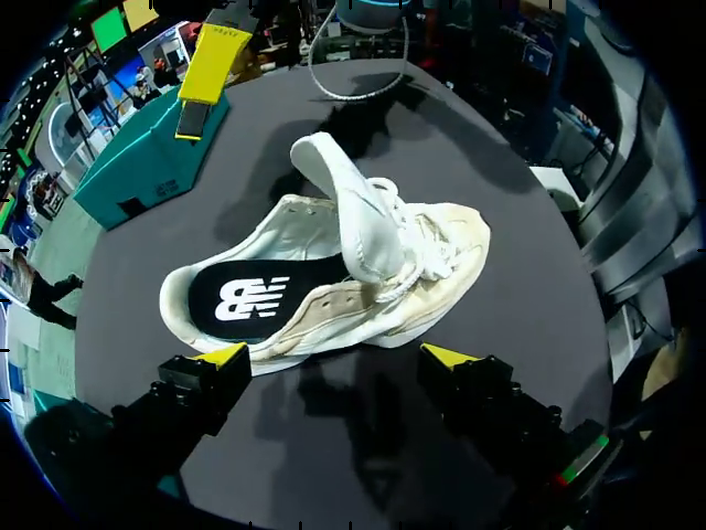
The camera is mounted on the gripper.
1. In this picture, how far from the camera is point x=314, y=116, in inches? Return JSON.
{"value_in": 15.6}
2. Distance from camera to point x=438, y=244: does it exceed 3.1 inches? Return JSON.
{"value": true}
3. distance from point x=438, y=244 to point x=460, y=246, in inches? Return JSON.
{"value_in": 1.3}
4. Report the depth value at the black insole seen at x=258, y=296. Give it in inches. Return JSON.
{"value_in": 6.4}
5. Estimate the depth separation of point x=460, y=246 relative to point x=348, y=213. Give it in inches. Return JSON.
{"value_in": 3.9}
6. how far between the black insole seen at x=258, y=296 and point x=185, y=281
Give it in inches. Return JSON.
{"value_in": 2.2}
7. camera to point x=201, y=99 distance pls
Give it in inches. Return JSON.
{"value_in": 4.2}
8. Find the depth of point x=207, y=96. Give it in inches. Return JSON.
{"value_in": 4.3}
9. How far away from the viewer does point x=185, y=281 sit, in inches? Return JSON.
{"value_in": 5.2}
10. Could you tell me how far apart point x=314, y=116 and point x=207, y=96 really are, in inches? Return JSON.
{"value_in": 13.3}
